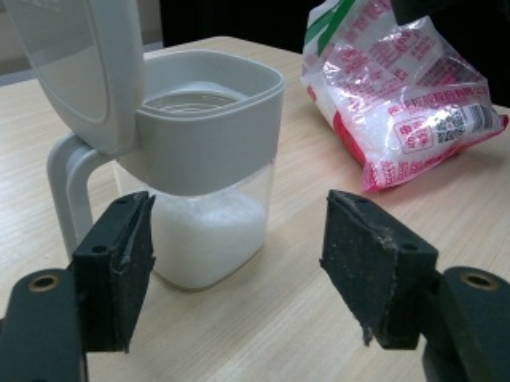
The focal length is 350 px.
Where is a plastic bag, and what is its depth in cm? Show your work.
Location: (399, 91)
Opposite edges: (325, 118), (448, 46)
Apparent size = sqrt((448 - 325)**2 + (118 - 46)**2) = 143 px
Physical size ~ 12.3 cm
Depth = focal length * physical size / apparent size = 350 * 12.3 / 143 = 30.1 cm
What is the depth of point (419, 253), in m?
0.067
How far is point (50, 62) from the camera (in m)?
0.116
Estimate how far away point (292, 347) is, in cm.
16.0
